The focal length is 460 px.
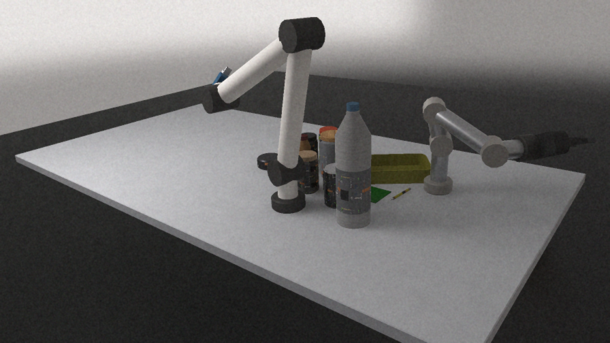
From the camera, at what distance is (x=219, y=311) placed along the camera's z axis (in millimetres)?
2009

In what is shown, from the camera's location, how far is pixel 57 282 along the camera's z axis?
226.4 centimetres

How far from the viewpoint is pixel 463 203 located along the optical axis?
126.6 cm

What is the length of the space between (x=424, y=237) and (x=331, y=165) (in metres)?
0.32

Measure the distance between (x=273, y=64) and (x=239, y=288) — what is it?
1.35m

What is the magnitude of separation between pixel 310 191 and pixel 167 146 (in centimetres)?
75.6

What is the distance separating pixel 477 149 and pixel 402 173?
279mm

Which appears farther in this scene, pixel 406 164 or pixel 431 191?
pixel 406 164

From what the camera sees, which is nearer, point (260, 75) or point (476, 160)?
point (260, 75)

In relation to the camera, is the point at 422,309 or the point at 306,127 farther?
the point at 306,127

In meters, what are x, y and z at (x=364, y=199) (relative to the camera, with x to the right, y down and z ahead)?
(0.147, 0.068, 1.140)

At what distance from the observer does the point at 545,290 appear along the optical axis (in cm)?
203.6

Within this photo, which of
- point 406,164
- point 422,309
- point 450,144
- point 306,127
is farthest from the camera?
point 306,127

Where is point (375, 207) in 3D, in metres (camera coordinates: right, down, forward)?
(0.192, 0.099, 1.264)

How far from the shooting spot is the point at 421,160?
1.52 m

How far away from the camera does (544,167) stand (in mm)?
1467

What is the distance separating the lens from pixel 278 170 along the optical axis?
47.60 inches

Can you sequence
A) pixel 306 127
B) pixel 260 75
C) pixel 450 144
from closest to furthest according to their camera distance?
pixel 260 75
pixel 450 144
pixel 306 127

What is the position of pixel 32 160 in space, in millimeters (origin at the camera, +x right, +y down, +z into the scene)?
(-1032, -40, 1752)

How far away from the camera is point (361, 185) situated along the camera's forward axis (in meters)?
1.12

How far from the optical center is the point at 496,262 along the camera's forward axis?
100.1 centimetres

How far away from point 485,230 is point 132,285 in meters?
1.72

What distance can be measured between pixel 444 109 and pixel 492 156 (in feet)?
0.61
